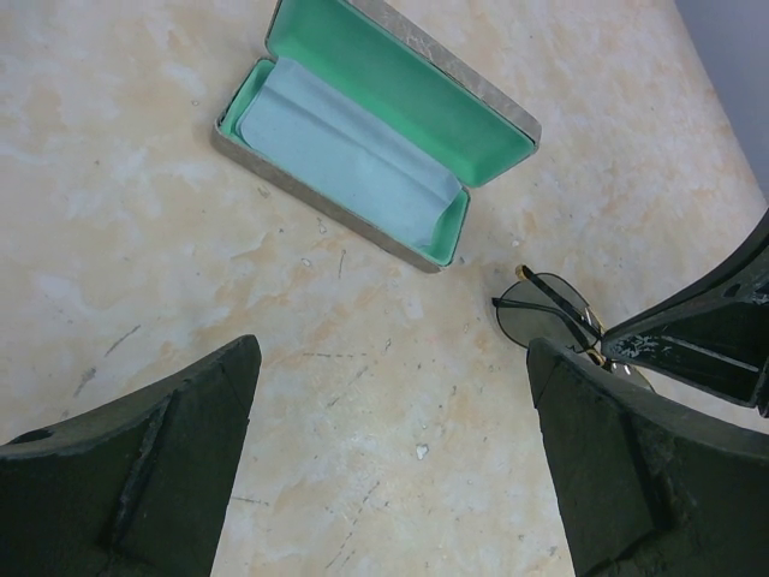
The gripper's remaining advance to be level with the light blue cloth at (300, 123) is 17.7cm.
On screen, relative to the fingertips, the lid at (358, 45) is higher.
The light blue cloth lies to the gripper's left.
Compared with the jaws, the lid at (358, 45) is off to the left.
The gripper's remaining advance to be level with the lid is 17.7cm.
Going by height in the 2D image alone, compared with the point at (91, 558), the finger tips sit higher.
